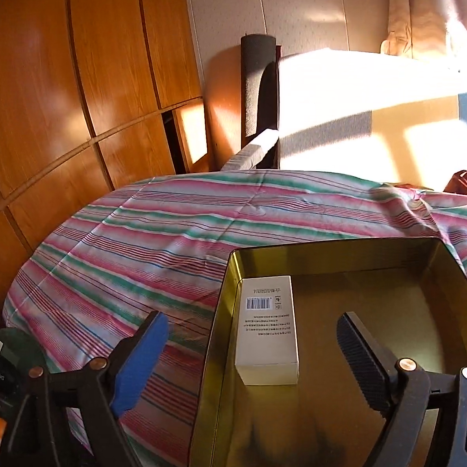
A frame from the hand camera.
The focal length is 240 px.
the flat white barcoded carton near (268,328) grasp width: 0.05 m
